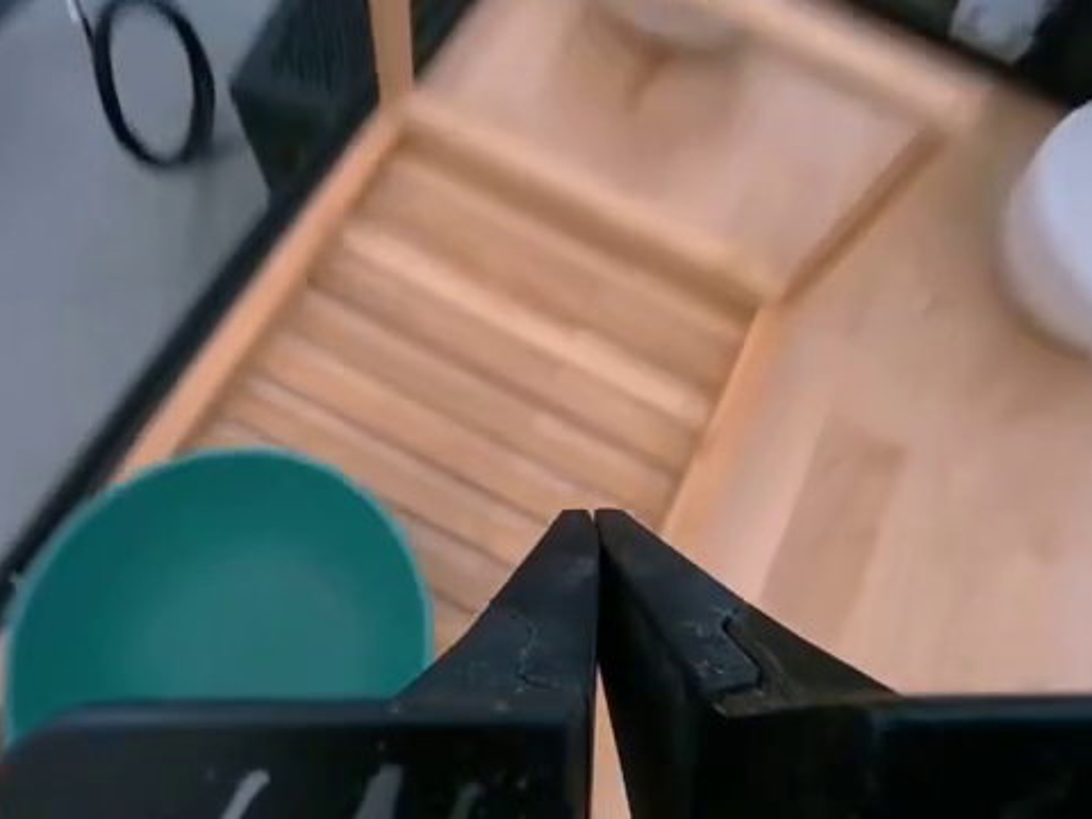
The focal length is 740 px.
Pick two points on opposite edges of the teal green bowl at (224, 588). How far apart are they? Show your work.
Actual size ≈ 14.4 cm
Edges: (14, 607), (413, 559)
Size in pixels = √((413 - 14)² + (607 - 559)²) = 402 px
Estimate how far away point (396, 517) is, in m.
0.36
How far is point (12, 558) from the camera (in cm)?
32.3
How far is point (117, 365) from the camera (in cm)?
120.5
